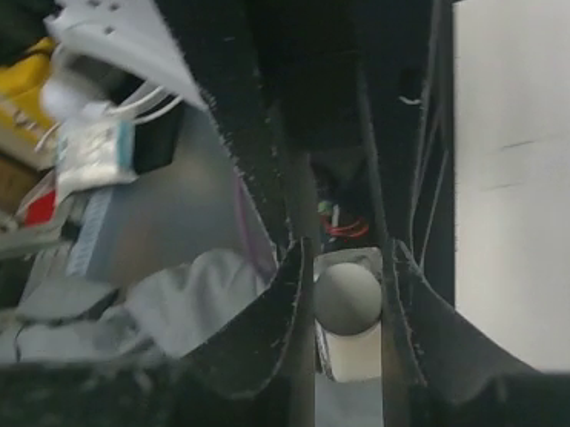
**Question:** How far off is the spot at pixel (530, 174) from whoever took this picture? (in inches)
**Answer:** Looking through the camera, the spot at pixel (530, 174) is about 19.5 inches away.

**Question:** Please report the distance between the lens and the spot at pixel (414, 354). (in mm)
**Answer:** Along the camera's viewing axis, the spot at pixel (414, 354) is 81 millimeters out.

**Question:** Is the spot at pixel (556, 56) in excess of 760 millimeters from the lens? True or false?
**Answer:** false

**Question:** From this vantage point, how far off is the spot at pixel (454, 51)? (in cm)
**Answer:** The spot at pixel (454, 51) appears at a camera distance of 61.7 centimeters.

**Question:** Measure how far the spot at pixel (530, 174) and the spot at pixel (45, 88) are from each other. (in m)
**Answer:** Straight-line distance, the spot at pixel (530, 174) to the spot at pixel (45, 88): 0.652 meters.

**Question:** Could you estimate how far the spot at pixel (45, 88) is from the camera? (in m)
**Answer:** The depth of the spot at pixel (45, 88) is 0.844 meters.

